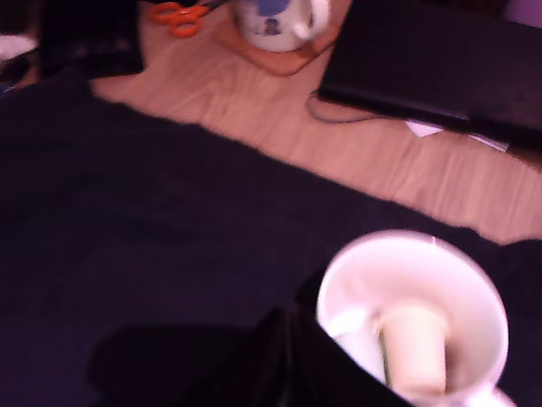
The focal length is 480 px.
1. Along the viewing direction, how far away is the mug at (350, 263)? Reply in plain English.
Seen from the camera, the mug at (350, 263) lies at a depth of 22.7 cm.
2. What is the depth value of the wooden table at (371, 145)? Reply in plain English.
From the lens, the wooden table at (371, 145) is about 37.9 cm away.
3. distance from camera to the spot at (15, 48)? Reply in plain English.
From where the picture was taken, the spot at (15, 48) is about 40.9 cm away.
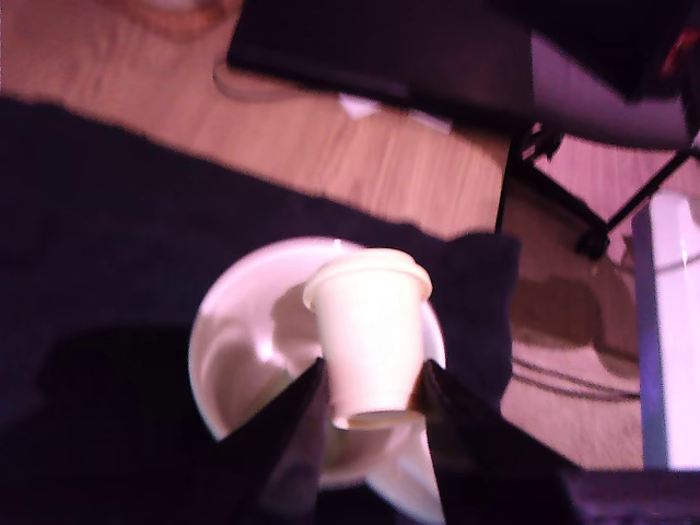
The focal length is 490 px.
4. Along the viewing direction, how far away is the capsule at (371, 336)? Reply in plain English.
Seen from the camera, the capsule at (371, 336) lies at a depth of 11.7 cm.
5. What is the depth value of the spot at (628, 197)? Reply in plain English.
From the lens, the spot at (628, 197) is about 150.3 cm away.
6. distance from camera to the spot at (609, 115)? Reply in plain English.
From where the picture was taken, the spot at (609, 115) is about 78.5 cm away.
